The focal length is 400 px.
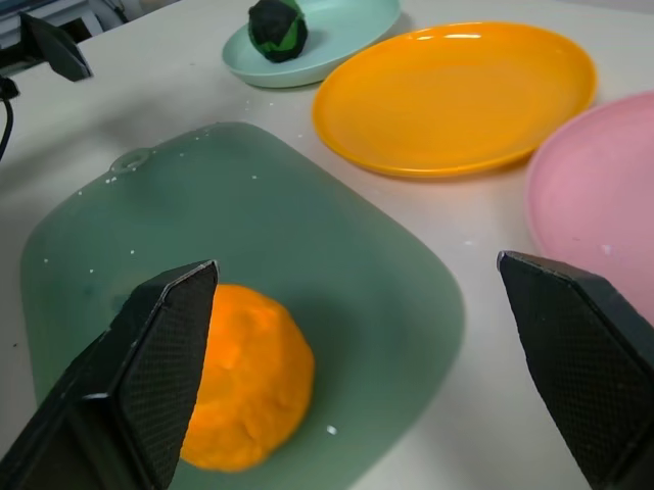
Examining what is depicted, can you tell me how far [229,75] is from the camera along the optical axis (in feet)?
1.432

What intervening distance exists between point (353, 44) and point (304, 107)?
10.9cm

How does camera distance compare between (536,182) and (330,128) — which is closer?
(536,182)

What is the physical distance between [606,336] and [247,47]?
49.0cm

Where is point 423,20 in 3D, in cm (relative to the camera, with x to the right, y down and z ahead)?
(10.4, -23.0, 41.2)

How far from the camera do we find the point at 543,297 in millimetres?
81

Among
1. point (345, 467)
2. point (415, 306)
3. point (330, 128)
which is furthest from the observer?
point (330, 128)

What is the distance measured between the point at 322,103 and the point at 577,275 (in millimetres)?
294

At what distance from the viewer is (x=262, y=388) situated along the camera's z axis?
0.451ft

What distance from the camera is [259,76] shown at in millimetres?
386

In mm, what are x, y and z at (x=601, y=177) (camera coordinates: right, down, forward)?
(152, -37, 218)

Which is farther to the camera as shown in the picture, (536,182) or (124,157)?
(124,157)

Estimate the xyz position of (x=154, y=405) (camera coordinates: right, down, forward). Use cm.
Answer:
(-2.7, 2.6, 6.5)

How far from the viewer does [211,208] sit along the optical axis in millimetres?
284

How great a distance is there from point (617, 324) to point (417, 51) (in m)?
0.358

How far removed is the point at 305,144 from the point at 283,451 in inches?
8.87

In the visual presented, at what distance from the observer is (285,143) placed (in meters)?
0.325

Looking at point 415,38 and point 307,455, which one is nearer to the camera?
point 307,455

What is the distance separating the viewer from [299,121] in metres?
0.343

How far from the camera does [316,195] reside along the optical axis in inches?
10.68

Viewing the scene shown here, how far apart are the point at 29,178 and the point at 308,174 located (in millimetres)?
281

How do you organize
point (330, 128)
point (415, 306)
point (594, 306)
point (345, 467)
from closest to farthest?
1. point (594, 306)
2. point (345, 467)
3. point (415, 306)
4. point (330, 128)

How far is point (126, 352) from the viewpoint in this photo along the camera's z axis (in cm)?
6.1
